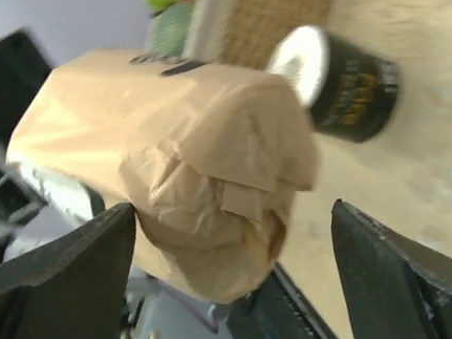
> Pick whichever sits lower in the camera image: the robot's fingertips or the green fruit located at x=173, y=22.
The robot's fingertips.
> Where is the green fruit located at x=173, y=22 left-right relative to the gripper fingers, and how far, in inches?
Left by 3.1 in.
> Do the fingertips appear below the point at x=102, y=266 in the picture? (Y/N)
N.
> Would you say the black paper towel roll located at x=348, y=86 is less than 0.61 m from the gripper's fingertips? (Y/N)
Y.
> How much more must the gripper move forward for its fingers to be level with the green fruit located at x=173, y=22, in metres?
About 0.370 m.
